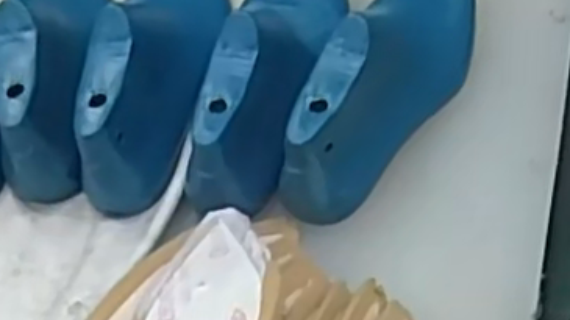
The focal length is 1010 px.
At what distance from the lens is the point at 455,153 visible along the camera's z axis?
0.642m

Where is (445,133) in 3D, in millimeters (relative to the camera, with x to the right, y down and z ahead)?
(105, -17, 653)

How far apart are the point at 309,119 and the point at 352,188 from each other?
0.054 meters

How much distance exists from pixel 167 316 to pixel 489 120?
27.1 centimetres

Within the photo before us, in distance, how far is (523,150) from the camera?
63.9 cm

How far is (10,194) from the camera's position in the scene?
0.653 m

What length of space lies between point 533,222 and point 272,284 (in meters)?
0.194

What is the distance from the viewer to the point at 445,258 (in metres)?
0.597

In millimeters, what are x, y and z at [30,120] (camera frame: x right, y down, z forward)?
(-148, -23, 603)

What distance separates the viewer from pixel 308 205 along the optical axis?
59.0cm

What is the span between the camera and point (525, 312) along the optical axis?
22.14 inches

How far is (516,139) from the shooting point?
0.645 meters

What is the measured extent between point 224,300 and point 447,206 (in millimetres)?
188

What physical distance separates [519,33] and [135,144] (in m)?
0.289

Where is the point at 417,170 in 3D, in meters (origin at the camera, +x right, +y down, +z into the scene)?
(0.084, 0.007, 0.638)

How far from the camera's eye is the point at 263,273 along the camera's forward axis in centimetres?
49.9

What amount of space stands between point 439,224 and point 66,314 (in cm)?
22.5

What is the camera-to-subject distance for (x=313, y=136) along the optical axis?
579 mm
